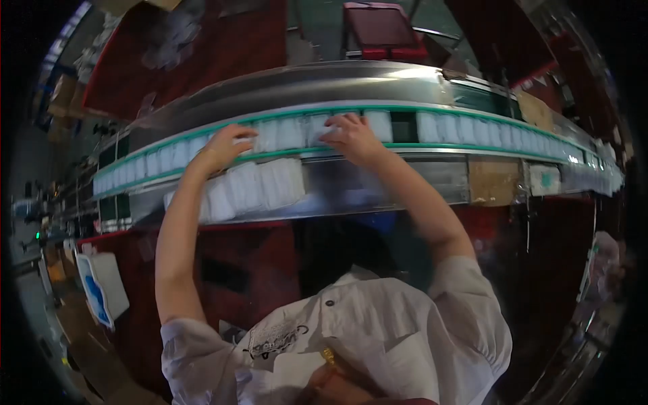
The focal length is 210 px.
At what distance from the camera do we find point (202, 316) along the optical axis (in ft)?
0.804

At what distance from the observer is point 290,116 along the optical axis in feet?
1.380

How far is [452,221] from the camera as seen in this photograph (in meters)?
0.294

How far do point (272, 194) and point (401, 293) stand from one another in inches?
10.36

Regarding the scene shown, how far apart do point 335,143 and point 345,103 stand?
0.122 metres

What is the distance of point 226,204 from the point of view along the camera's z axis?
0.359 metres

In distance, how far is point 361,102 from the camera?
1.366 ft

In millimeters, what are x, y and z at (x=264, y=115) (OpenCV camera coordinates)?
(-126, -213, 417)

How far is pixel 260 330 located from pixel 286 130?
1.266 feet

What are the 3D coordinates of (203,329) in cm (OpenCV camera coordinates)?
(-16.1, 16.3, 21.4)

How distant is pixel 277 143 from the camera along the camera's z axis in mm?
433

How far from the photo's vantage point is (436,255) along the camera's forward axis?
30.1cm

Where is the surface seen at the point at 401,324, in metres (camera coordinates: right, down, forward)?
(0.088, 0.124, 0.190)

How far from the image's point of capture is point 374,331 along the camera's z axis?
196mm

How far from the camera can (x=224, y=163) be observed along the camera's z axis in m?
0.316

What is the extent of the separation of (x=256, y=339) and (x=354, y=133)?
0.364m
